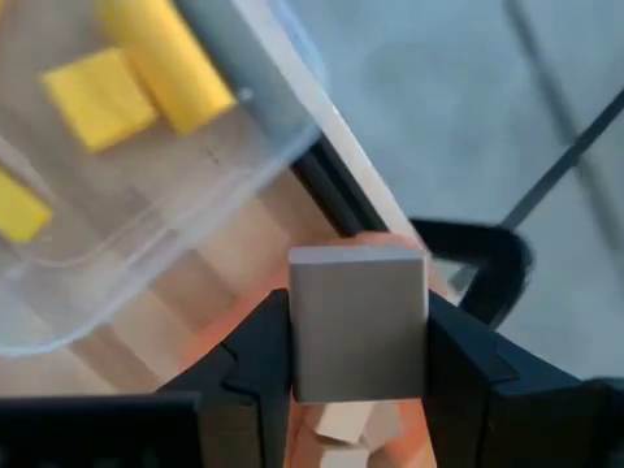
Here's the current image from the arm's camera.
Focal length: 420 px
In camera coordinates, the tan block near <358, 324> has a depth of 8.6 cm.
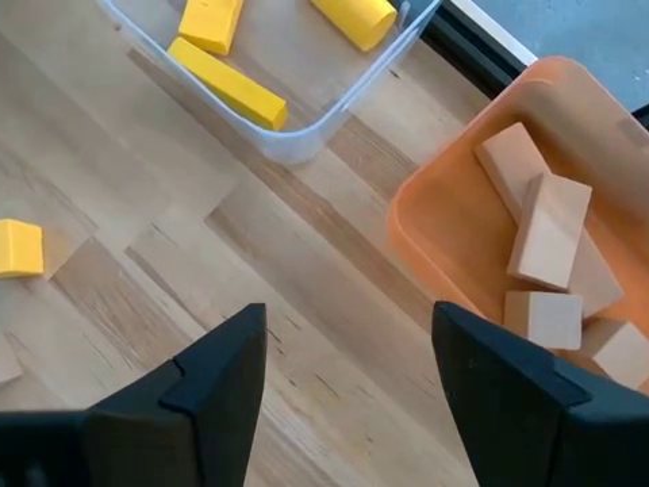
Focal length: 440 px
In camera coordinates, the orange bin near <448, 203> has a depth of 28.1 cm.
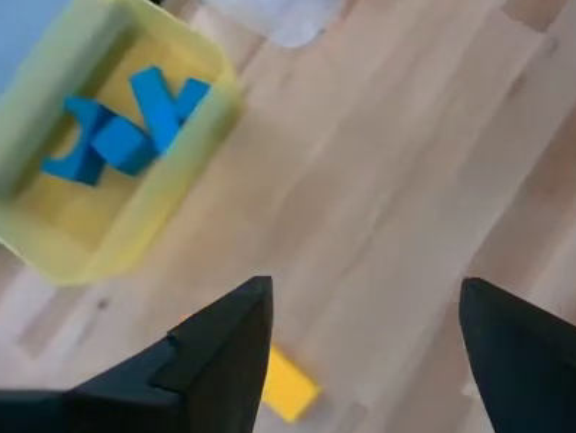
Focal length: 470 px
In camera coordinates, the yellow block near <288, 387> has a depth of 31.7 cm.
